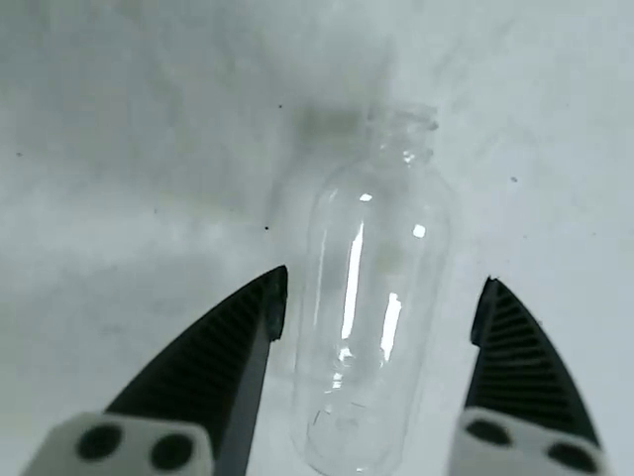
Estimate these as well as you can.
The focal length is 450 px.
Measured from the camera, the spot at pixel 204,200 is 14 cm away.
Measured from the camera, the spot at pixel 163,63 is 12 cm away.
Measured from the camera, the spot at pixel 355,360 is 17 cm away.
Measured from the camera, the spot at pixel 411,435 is 19 cm away.
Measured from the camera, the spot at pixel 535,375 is 9 cm away.
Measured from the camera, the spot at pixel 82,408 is 15 cm away.
